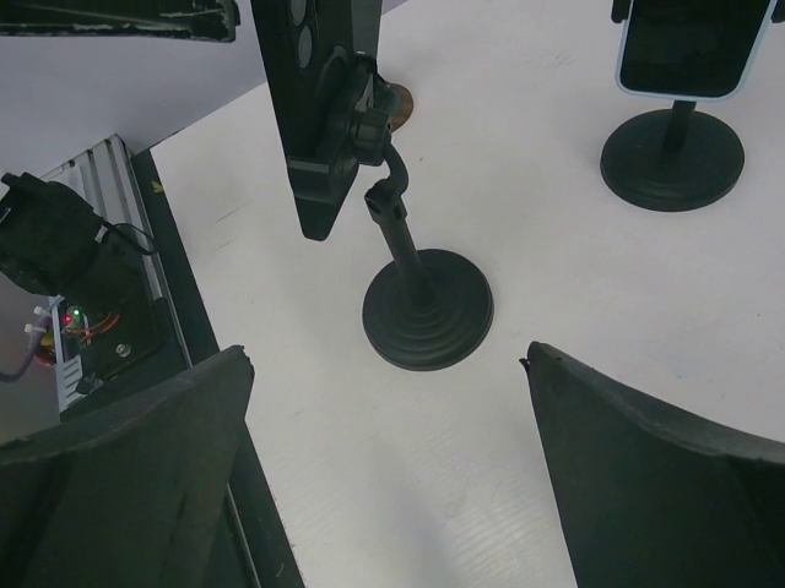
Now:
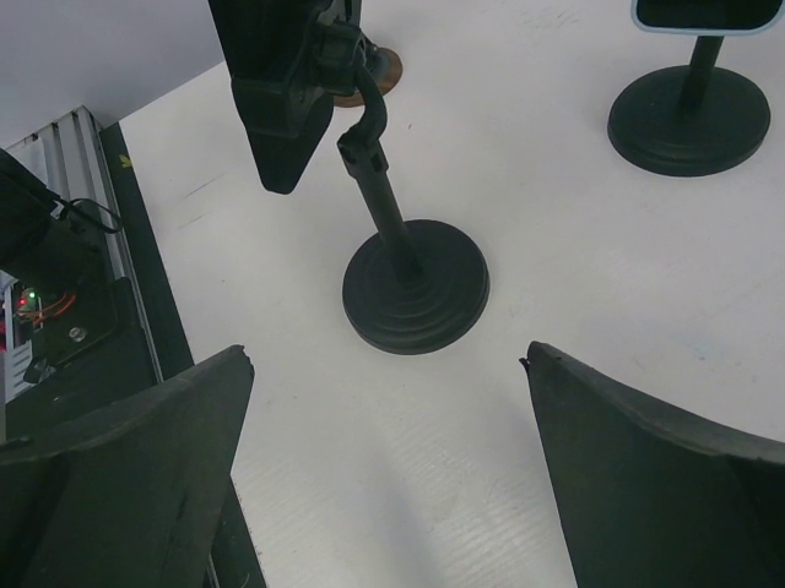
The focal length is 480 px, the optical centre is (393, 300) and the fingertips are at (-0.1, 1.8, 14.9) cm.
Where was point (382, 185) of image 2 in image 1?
[402, 230]
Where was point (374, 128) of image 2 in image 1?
[397, 188]
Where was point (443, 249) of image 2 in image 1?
[452, 276]
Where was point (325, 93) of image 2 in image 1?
[358, 161]
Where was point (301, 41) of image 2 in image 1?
[342, 129]
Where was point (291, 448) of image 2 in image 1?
[318, 454]
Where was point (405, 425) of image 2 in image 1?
[419, 433]
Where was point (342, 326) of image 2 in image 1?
[362, 345]
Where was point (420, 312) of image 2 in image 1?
[432, 334]
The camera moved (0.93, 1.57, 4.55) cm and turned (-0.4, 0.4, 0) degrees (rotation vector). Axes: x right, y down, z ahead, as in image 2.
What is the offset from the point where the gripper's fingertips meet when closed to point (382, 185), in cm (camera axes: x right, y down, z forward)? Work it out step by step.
Match in image 1: (402, 230)
Lens distortion: small
With the camera's turn undone = (402, 230) rotated by (0.4, -0.4, 0) degrees = (399, 227)
Parallax in y = 227 - 185 = 42 px
Pixels from centre = 227 - 300 = -73 px
Depth = (focal length × move down - pixels from centre × move ahead) / parallax = (480 × 1.57 - (-73) × 4.55) / 42 = (753.6 - (-332.15)) / 42 = 1085.75 / 42 = 25.9 cm
Right of the camera = (x - centre x) × depth / focal length = (382 - 393) × 25.9 / 480 = -0.6 cm
Down from the camera = (y - centre y) × depth / focal length = (185 - 300) × 25.9 / 480 = -6.2 cm
Offset = (right, down, depth) - fingertips = (-0.6, -6.2, 25.9) - (-0.1, 1.8, 14.9) = (-0.5, -8.0, 11.0) cm
Between the fingers? no
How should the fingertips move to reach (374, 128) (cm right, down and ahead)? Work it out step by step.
Match in image 1: (397, 188)
Lens distortion: small
With the camera's turn undone = (397, 188) rotated by (0.4, -0.4, 0) degrees = (394, 184)
Parallax in y = 184 - 128 = 56 px
Pixels from centre = 184 - 300 = -116 px
Depth = (focal length × move down - pixels from centre × move ahead) / parallax = (480 × 1.57 - (-116) × 4.55) / 56 = (753.6 - (-527.8)) / 56 = 1281.4 / 56 = 22.9 cm
Right of the camera = (x - centre x) × depth / focal length = (374 - 393) × 22.9 / 480 = -0.9 cm
Down from the camera = (y - centre y) × depth / focal length = (128 - 300) × 22.9 / 480 = -8.2 cm
Offset = (right, down, depth) - fingertips = (-0.9, -8.2, 22.9) - (-0.1, 1.8, 14.9) = (-0.8, -10.0, 8.0) cm
Between the fingers? no
